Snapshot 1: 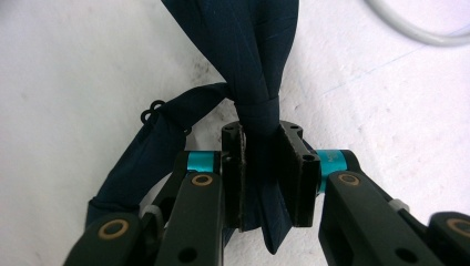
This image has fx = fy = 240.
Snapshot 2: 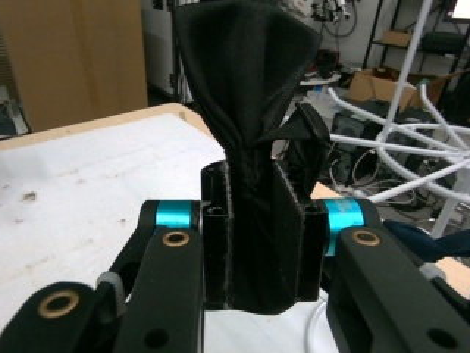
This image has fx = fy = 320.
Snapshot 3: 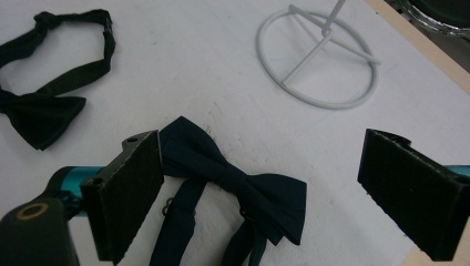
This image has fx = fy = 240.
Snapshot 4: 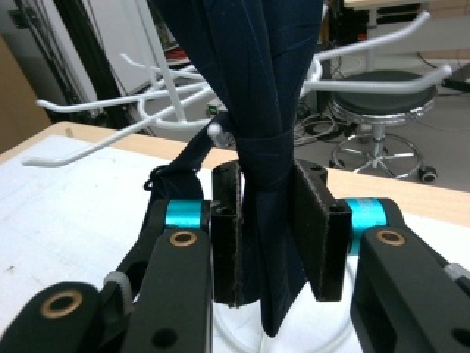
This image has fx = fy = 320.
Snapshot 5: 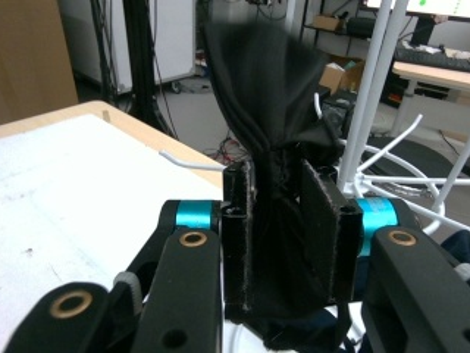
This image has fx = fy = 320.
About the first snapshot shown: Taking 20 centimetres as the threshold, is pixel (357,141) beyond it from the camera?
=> Nope.
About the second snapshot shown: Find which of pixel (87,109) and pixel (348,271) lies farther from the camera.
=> Farther: pixel (87,109)
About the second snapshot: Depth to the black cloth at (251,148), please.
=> Close to 9.9 centimetres.
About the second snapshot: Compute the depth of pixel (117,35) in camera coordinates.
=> Close to 181.9 centimetres.
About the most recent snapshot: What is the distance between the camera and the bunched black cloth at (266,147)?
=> It's roughly 10.3 centimetres from the lens.
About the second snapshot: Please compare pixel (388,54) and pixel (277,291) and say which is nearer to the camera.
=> The closer one is pixel (277,291).
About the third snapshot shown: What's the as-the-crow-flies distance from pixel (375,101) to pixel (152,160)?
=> Approximately 24.0 centimetres.
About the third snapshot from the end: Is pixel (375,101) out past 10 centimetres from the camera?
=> Yep.
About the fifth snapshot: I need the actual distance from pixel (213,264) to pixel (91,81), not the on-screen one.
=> Straight line: 248.8 centimetres.
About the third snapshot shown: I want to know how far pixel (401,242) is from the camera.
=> Its depth is about 18.6 centimetres.
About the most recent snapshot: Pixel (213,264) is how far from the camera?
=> The depth is 6.2 centimetres.
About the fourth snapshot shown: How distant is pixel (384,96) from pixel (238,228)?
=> 111.4 centimetres
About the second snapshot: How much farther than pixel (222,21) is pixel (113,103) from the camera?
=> About 188.4 centimetres further away.
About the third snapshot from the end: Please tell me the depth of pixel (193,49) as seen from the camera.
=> It's 23.2 centimetres away.
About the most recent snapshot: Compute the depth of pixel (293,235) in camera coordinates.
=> That's 10.4 centimetres.
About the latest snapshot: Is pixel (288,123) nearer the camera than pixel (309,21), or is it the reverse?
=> Pretty sure it's pixel (288,123).
